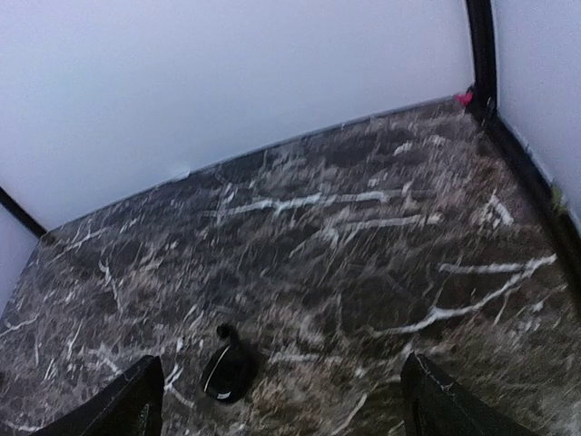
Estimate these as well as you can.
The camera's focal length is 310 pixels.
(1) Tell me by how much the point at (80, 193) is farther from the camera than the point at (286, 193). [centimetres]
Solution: About 25.5 cm further away.
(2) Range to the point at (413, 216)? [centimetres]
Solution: The depth is 30.7 cm.
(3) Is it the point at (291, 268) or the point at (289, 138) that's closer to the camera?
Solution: the point at (291, 268)
